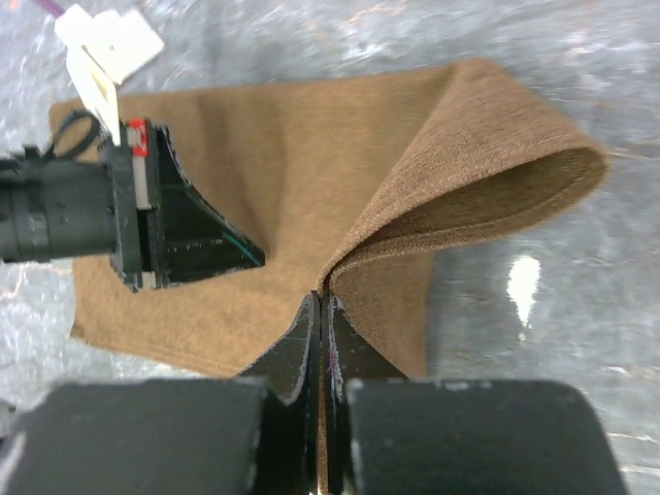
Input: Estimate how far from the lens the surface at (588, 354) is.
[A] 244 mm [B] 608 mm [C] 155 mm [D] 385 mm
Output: A
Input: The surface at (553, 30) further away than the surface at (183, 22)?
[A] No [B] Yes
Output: A
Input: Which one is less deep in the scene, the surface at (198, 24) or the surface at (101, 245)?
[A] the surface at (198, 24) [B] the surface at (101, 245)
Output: B
